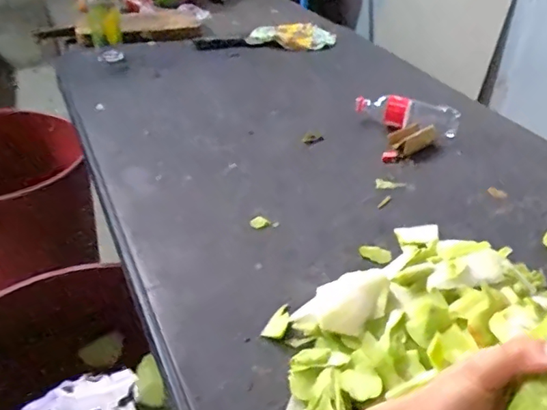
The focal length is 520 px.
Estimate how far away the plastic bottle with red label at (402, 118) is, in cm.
92.1
